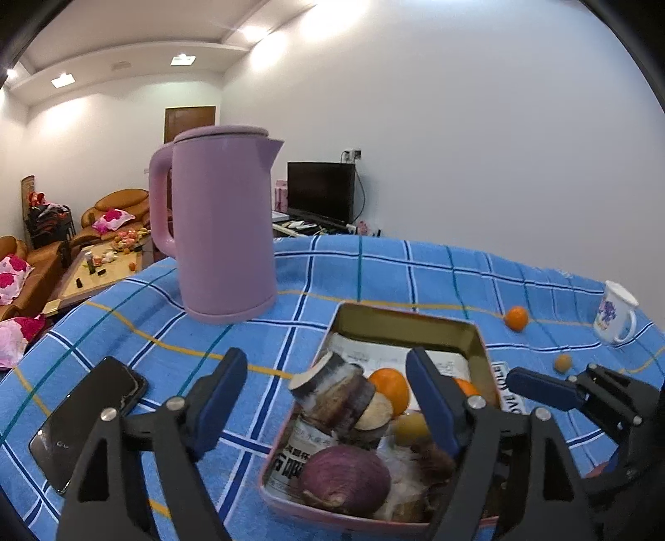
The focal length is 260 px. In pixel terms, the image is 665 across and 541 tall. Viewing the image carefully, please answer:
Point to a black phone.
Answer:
[87,420]

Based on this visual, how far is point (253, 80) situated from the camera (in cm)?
239.8

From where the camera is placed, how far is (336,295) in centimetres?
36.6

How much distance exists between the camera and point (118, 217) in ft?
7.63

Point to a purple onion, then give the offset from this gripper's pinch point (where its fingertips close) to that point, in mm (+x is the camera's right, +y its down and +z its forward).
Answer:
(345, 479), offset (10, 60, -33)

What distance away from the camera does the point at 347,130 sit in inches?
66.99

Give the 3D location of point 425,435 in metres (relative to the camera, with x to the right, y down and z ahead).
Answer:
(0.072, 0.108, 0.150)

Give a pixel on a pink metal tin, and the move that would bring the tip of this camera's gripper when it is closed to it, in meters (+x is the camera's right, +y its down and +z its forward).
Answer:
(410, 323), offset (0.089, 0.005, 0.123)

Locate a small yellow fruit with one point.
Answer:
[562, 362]

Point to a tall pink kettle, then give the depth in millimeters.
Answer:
(224, 229), 254 millimeters

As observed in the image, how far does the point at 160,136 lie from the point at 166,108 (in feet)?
1.63

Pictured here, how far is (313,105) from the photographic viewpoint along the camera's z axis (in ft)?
6.11

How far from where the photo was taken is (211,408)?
7.5 cm

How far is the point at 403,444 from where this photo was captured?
157 mm

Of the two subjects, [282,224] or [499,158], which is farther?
[282,224]

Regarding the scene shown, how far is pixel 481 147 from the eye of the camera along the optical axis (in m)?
1.06

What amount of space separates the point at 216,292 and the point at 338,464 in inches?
9.17

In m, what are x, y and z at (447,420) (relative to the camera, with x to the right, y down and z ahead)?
(0.043, 0.048, 0.073)

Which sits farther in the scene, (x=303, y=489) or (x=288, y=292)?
(x=288, y=292)

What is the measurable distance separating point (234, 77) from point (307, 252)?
4.09 m

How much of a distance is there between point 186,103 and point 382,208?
3.75 meters

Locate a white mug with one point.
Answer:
(615, 312)

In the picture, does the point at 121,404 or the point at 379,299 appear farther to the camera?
the point at 379,299
